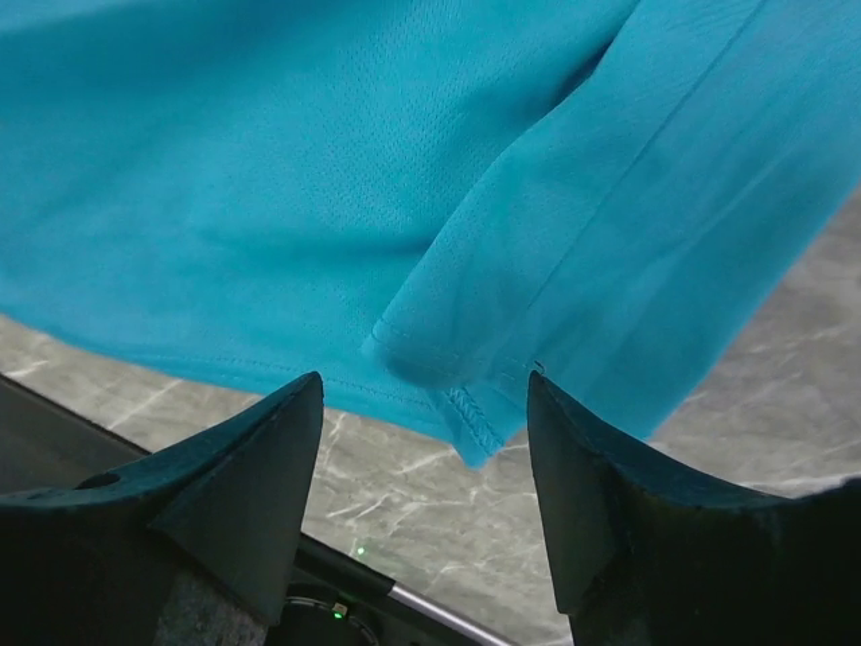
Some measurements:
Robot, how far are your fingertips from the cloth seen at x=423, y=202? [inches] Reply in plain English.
The cloth is 2.1in away.
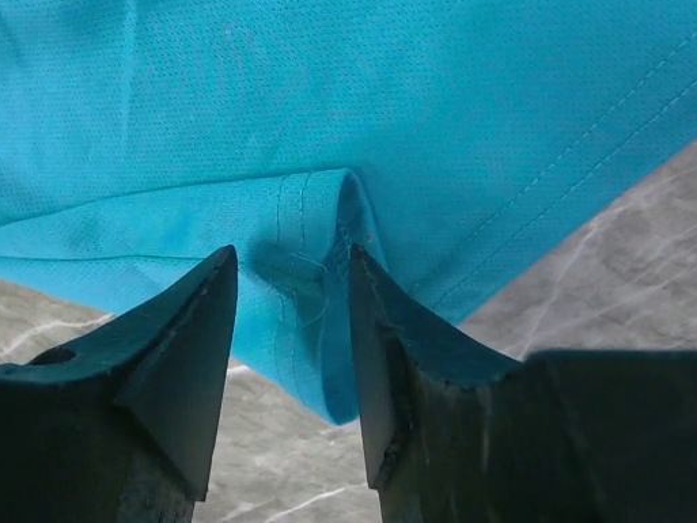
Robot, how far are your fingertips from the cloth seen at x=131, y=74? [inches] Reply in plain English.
The cloth is 2.8in away.
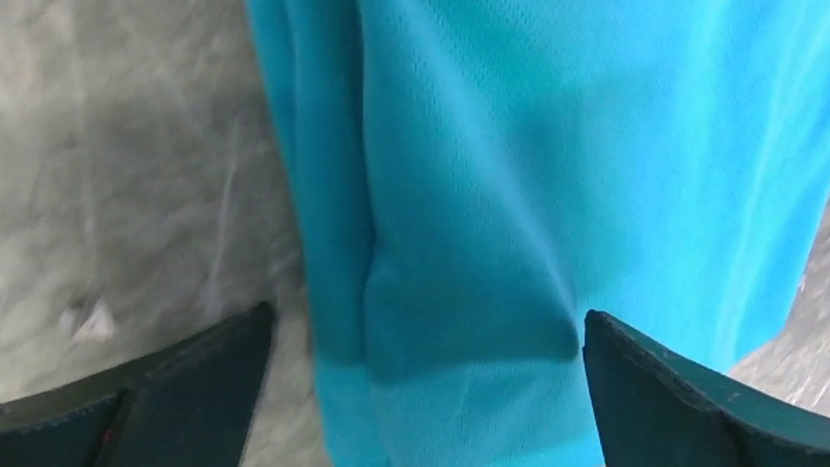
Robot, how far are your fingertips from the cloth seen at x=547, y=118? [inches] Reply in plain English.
The cloth is 2.4in away.
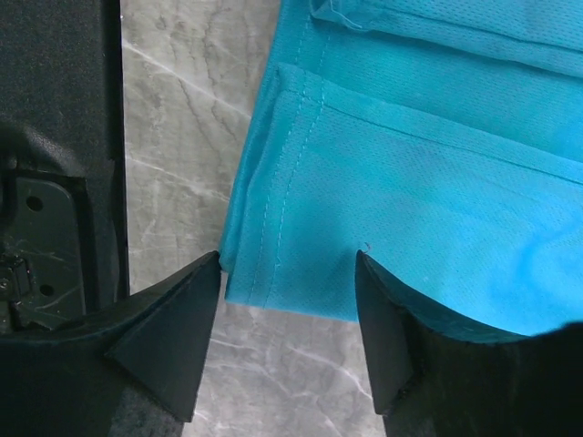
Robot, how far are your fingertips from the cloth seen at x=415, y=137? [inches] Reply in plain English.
The cloth is 2.8in away.
